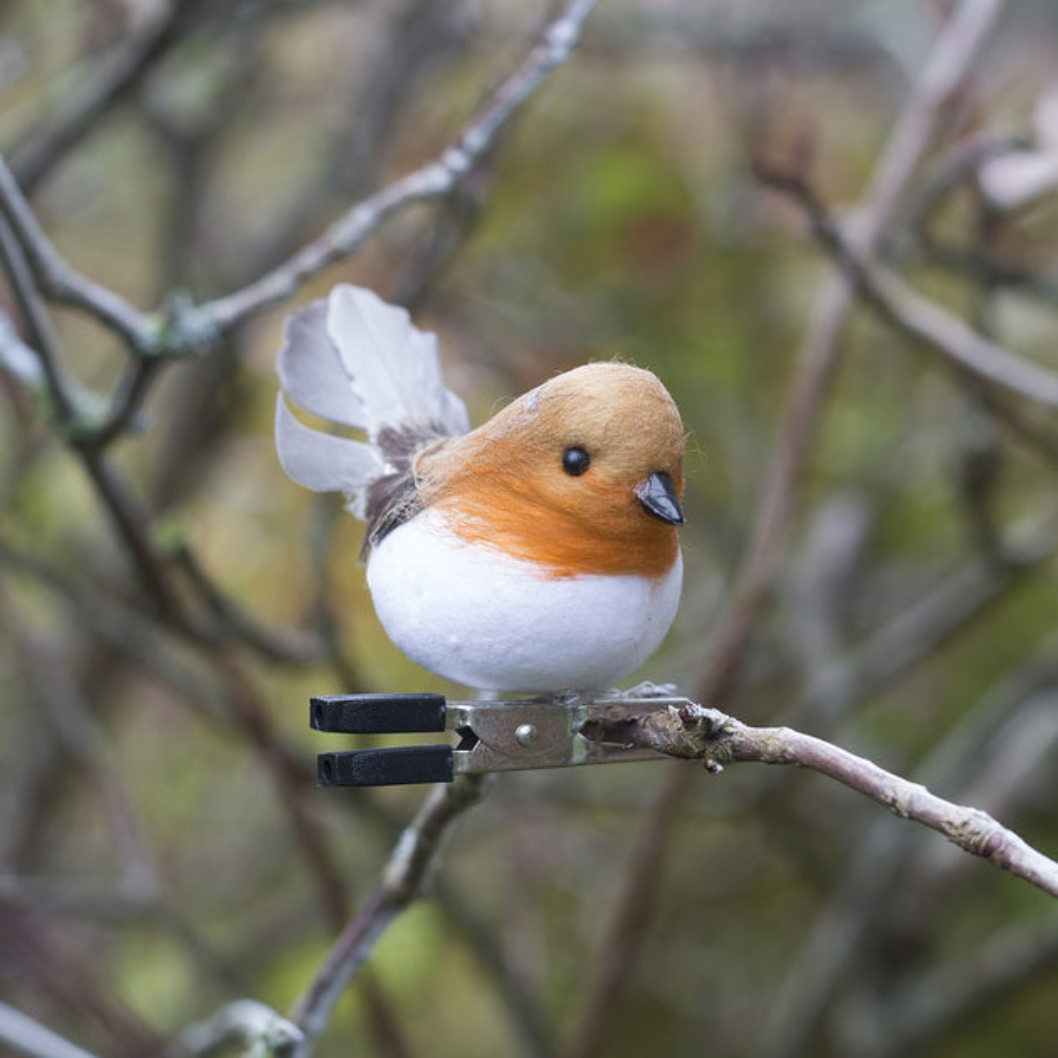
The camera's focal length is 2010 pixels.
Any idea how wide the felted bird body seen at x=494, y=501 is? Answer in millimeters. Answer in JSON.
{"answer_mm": 46}
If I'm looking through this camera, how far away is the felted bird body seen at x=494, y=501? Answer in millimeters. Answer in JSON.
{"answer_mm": 272}
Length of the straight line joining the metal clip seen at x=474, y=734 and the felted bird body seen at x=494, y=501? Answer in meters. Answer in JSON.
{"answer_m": 0.032}
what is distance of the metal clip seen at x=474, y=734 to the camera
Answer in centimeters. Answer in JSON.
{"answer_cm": 26.5}
